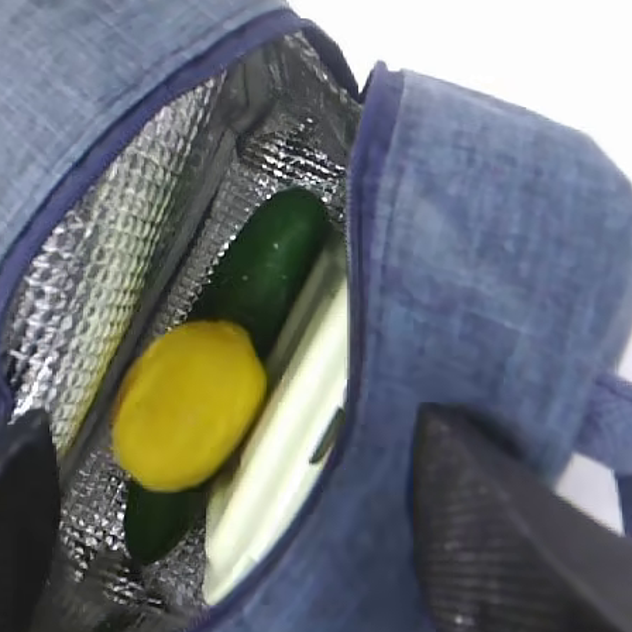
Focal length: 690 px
<question>If this photo were cropped to just its right half, would most of the lunch bag at [96, 140] survive the crop?</question>
<answer>No</answer>
<question>Pushing it toward the image centre, which direction does the lemon go: right or left?</question>
<answer>Right</answer>
<question>Measuring x from the photo's centre, increasing to the right, is the lemon's horizontal error negative or positive?</question>
<answer>Negative</answer>
<question>Does a leftward nudge carry the lunch bag at [96, 140] toward the centre or away from the centre of the image?</question>
<answer>Away from the centre</answer>
